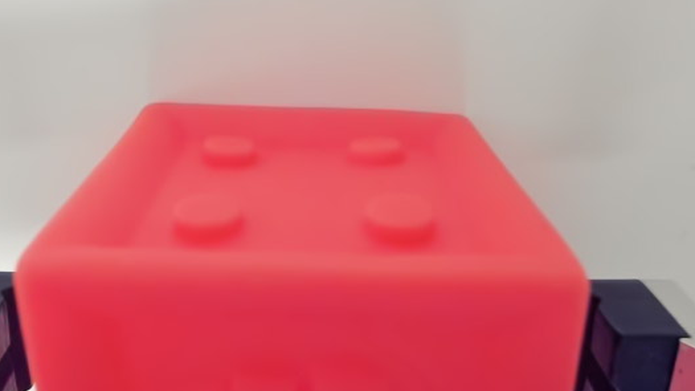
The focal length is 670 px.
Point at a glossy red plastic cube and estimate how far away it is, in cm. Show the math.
Location: (258, 269)
Endpoints: (19, 267), (580, 267)
Apparent size = 580 − 19 = 561 px
True size ≈ 5.5 cm
Distance = focal length × true size ÷ apparent size = 670 × 5.5 ÷ 561 = 6.6 cm
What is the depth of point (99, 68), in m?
0.110
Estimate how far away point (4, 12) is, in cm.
10.7
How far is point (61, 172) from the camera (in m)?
0.115
